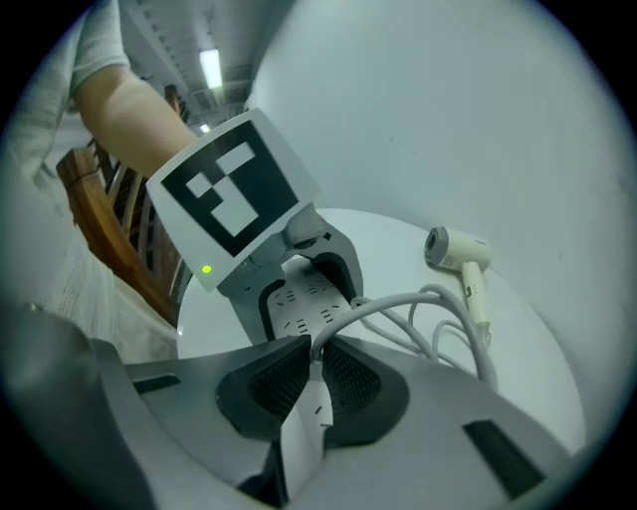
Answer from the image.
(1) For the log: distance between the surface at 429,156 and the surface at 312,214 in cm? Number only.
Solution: 42.3
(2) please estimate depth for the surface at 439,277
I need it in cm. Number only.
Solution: 23.1
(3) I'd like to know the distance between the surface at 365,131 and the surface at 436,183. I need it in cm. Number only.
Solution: 33.0
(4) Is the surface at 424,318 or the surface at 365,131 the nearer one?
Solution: surface at 424,318
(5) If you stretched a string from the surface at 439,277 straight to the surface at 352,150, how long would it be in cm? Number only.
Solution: 58.1
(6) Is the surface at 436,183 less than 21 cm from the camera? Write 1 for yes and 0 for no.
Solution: 0
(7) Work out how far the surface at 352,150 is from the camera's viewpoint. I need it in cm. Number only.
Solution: 54.6
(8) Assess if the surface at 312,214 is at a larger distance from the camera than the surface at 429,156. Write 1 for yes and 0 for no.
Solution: 0
